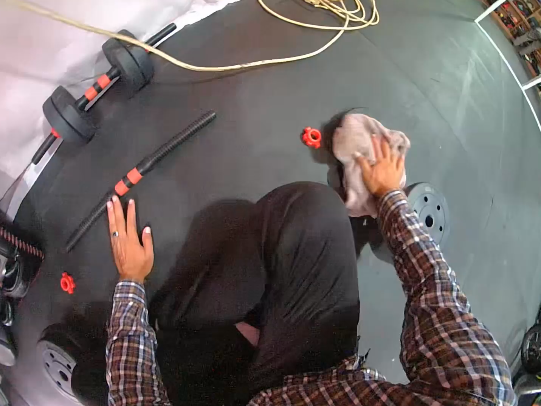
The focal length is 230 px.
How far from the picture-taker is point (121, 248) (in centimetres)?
41.2

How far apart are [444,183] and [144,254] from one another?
0.90 meters

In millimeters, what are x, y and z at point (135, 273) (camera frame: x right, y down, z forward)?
(-280, 149, 408)

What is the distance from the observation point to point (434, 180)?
0.62m

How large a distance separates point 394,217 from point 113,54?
725 millimetres

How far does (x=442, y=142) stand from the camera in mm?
666

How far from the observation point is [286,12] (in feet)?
1.93

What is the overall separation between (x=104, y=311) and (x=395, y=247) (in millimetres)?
707

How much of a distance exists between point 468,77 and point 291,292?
4.803 ft

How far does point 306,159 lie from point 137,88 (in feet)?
1.57

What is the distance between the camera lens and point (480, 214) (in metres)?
0.64

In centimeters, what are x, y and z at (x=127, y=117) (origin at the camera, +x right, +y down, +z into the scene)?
(-37.1, -21.6, 48.8)

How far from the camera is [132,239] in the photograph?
42.4 cm

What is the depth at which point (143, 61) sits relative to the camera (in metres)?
0.39

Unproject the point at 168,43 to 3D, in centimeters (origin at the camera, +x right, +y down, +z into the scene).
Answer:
(-31.5, -48.1, 53.3)

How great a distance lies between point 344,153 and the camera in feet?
1.64

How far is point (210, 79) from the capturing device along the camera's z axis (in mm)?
513
